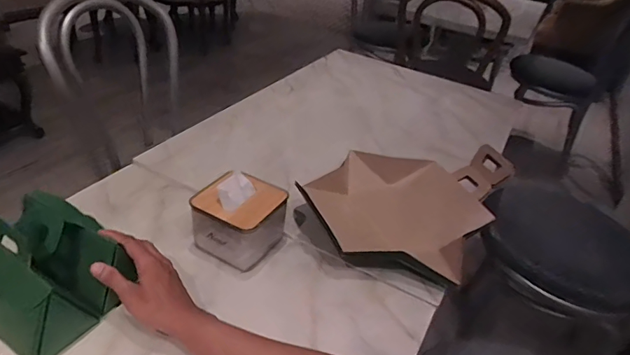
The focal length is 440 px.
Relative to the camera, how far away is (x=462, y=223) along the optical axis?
2.501ft

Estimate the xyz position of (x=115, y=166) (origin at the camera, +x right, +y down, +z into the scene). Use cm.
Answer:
(-54.8, -3.1, 119.9)

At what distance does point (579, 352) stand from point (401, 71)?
0.98m

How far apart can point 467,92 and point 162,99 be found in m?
0.87

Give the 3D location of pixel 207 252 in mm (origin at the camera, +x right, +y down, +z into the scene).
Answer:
(-159, 111, 652)

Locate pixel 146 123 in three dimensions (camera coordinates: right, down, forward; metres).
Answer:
(-0.500, -0.160, 1.297)

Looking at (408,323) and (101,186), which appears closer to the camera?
(408,323)

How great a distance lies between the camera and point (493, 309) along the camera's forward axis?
4.415 feet

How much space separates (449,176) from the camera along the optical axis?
792 millimetres

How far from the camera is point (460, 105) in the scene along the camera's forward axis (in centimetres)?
116.9

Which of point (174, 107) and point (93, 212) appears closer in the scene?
point (93, 212)

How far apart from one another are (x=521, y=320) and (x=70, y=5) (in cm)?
146.2

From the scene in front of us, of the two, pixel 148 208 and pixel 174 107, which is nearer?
pixel 148 208

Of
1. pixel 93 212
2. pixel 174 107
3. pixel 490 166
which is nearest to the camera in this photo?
pixel 93 212

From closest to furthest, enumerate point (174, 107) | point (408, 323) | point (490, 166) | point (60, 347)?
point (60, 347), point (408, 323), point (490, 166), point (174, 107)

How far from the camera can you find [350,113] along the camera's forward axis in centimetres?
108.4

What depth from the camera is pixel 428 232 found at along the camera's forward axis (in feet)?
2.50

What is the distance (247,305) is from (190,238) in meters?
0.15

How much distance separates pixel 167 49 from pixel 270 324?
3.050 feet

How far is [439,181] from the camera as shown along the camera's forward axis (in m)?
0.79

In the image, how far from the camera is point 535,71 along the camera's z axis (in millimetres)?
2279

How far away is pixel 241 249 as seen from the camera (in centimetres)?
63.1

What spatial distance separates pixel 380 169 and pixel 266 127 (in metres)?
0.30
